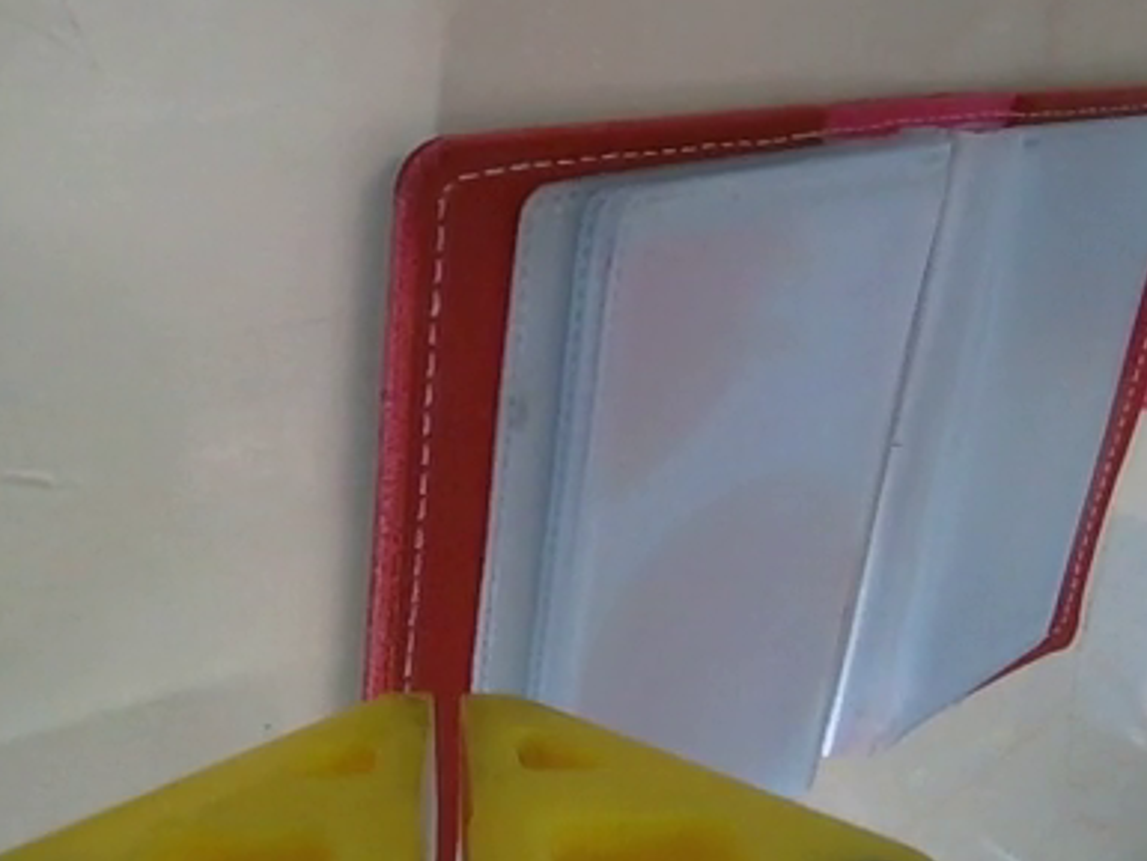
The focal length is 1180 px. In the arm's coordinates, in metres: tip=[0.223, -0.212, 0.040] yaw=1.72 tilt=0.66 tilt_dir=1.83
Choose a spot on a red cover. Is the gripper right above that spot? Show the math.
Red cover: at (463, 183)
Going straight down, the gripper lands at: (287, 608)
Gap right in the image ≈ 0.017 m
Gap up in the image ≈ 0.040 m
Image right, in the arm's axes = (cos(yaw), sin(yaw)) = (cos(1.72), sin(1.72)) = (-0.149, 0.989)
Image up, in the arm's axes = (-sin(yaw), cos(yaw)) = (-0.989, -0.149)
Move = gap right × image right + gap up × image up = 0.017 × (-0.149, 0.989) + 0.040 × (-0.989, -0.149) = (-0.042, 0.011) m
Goal = tip + move = (0.223, -0.212) + (-0.042, 0.011) = (0.181, -0.201) m
Distance to move = √((-0.042)² + 0.011²) = 0.043 m
Lined up (within 0.02 m)? 0.043 ≥ 0.02, so no
